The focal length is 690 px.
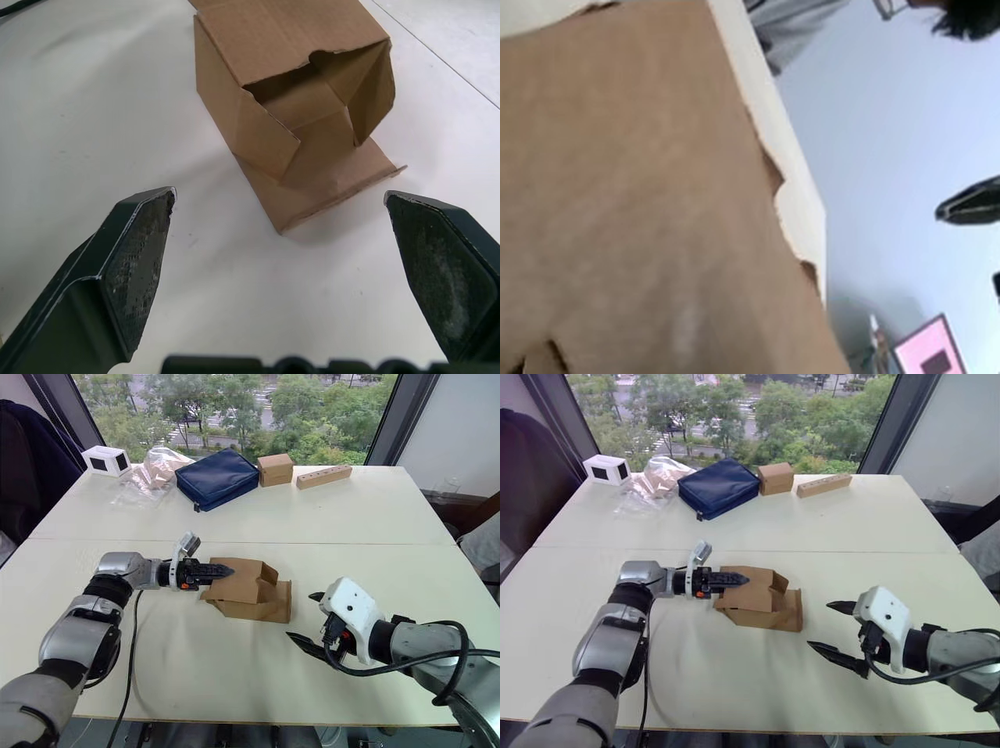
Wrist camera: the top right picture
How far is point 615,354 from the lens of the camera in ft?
0.216

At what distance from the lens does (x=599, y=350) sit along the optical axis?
6.4 cm

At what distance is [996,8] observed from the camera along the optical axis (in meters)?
0.877

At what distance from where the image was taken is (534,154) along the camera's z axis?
6.0 centimetres

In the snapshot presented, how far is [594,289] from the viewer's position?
0.064 m

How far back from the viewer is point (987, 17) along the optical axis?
881 mm

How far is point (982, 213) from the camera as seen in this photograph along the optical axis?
299mm

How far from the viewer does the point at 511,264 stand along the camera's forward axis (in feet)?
0.189
